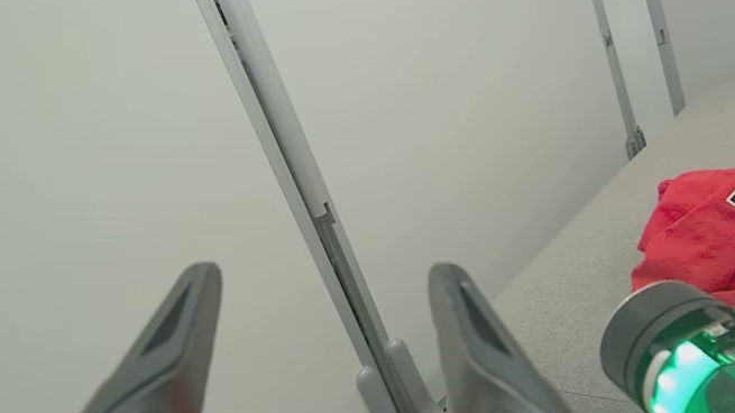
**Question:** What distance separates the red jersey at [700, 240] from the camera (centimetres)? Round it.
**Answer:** Its depth is about 48 centimetres.

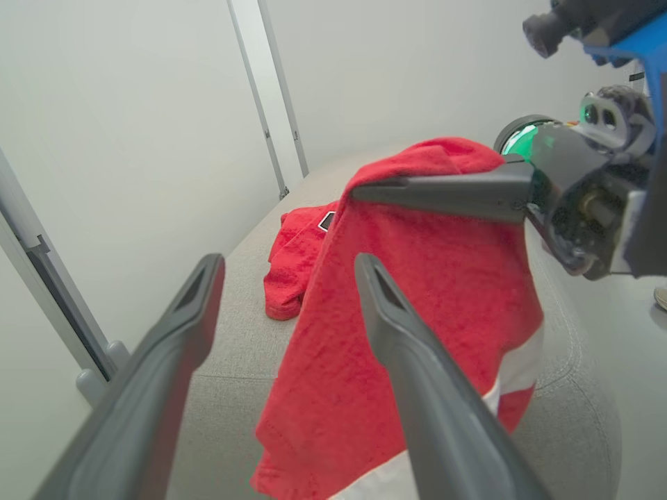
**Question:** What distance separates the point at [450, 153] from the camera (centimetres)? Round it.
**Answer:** Its depth is about 18 centimetres.

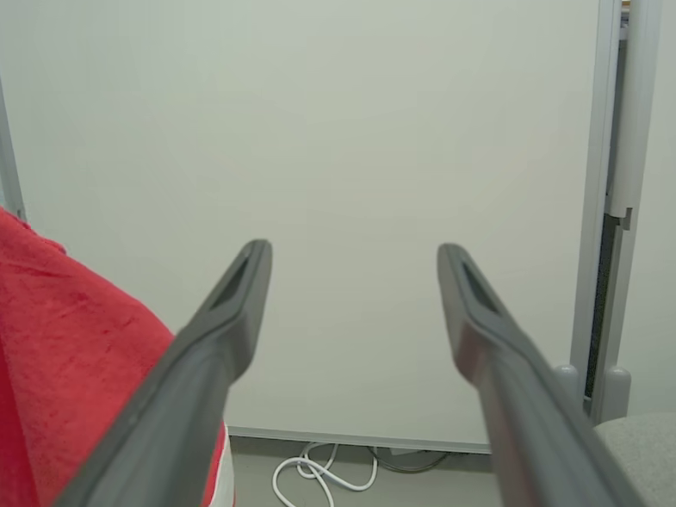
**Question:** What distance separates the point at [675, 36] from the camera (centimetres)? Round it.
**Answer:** Its depth is about 51 centimetres.

